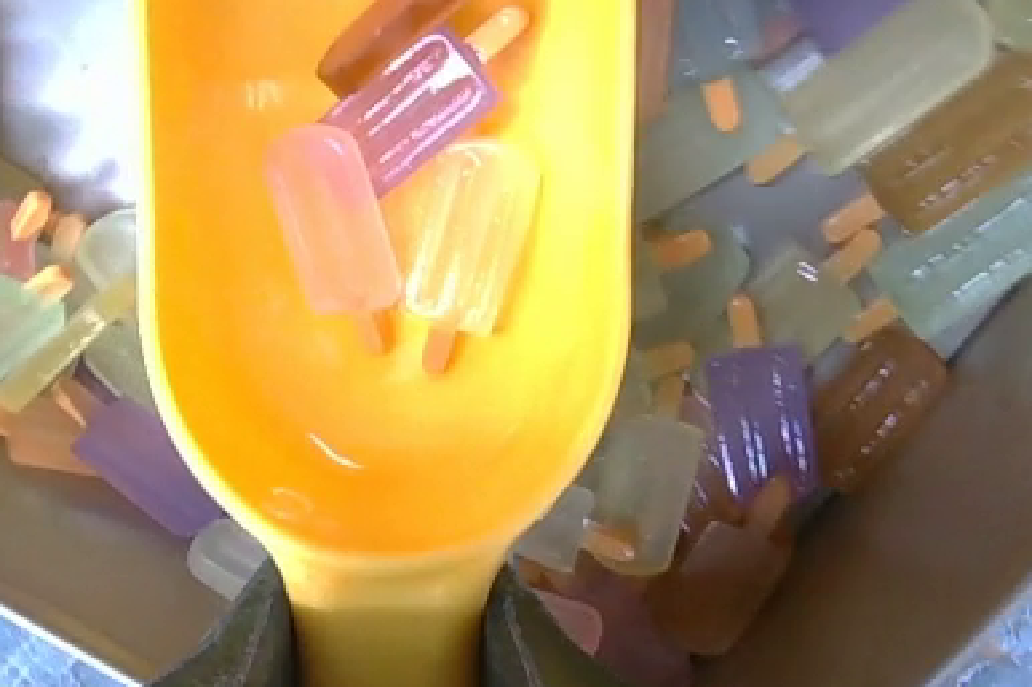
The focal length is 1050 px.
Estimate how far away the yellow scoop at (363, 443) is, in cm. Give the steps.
Real size: about 4.8 cm
Opposite edges: (180, 443), (592, 443)
Size in the image = 592 - 180 = 412 px
Distance from the camera = focal length * real size / size in the image = 1050 * 4.8 / 412 = 12.2 cm
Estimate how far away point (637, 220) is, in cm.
16.1
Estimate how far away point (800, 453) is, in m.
0.170
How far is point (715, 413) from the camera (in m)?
0.170
